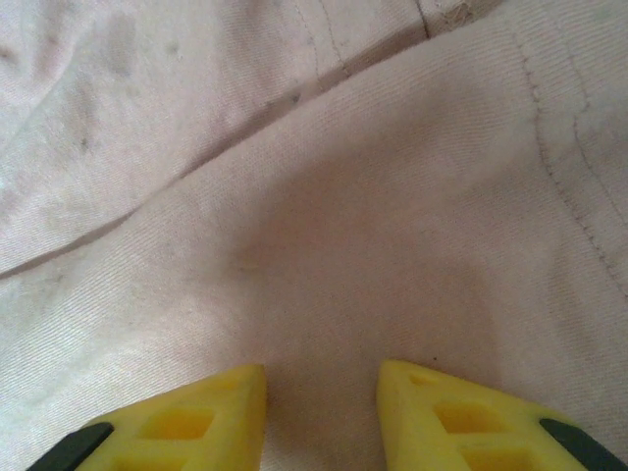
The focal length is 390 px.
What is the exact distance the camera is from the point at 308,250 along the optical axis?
0.326 feet

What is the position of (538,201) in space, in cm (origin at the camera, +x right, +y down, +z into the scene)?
(5.0, -0.8, 8.5)

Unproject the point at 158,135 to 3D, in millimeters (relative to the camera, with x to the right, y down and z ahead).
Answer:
(-47, -31, 117)

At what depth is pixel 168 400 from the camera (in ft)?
0.236

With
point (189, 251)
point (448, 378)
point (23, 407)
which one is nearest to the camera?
point (448, 378)

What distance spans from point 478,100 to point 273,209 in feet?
0.181

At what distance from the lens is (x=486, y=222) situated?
3.47 inches

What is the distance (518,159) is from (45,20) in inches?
6.16

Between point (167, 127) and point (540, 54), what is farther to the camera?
point (167, 127)

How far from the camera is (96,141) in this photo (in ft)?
0.406

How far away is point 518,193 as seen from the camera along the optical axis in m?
0.086

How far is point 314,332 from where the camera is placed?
0.097 metres

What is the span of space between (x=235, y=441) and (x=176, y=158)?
81mm

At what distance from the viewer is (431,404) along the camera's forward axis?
0.069 metres

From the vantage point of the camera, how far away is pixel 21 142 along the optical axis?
134mm

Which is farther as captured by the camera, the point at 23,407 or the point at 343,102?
the point at 23,407

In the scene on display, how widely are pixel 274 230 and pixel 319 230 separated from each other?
12 mm

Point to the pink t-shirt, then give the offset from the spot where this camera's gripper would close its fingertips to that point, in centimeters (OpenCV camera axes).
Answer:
(294, 197), offset (-0.7, -4.5, 0.6)
